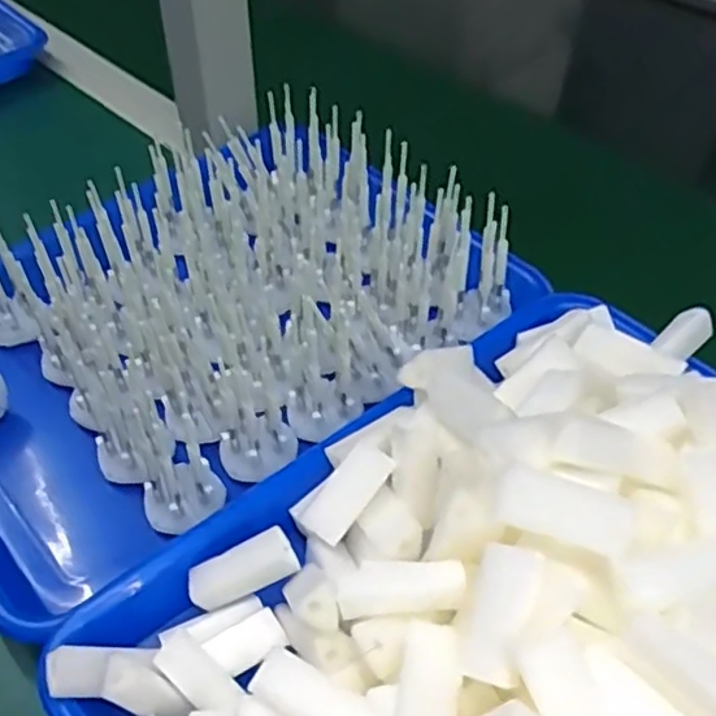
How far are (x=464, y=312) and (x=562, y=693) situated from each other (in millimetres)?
245

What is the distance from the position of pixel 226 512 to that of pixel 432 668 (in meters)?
0.12

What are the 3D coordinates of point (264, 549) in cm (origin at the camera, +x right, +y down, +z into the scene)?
(-3.9, 8.0, 30.6)

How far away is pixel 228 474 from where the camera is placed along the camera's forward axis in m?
0.38

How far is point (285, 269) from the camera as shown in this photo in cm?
46.2

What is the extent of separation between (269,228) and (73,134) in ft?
0.94

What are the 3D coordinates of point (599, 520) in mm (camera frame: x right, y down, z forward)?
(78, 56, 259)

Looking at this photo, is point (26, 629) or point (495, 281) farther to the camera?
point (495, 281)

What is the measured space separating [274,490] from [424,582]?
96 millimetres

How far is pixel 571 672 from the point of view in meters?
0.24

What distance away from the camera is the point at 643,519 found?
265mm

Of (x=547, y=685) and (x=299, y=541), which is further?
(x=299, y=541)

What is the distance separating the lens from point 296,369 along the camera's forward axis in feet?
1.33

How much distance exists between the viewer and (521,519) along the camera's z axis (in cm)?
25.4

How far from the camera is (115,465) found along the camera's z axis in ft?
1.20

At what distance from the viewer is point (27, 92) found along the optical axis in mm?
671

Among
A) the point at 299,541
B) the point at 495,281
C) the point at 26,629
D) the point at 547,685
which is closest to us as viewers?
the point at 547,685

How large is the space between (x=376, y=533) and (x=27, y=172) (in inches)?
18.64

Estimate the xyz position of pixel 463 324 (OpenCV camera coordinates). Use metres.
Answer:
(0.055, -0.014, 0.445)

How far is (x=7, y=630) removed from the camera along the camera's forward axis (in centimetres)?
29.4

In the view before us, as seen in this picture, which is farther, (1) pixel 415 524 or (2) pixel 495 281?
(2) pixel 495 281

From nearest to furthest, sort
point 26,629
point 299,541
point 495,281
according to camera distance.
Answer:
point 26,629 → point 299,541 → point 495,281

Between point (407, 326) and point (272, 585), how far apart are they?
0.17 m
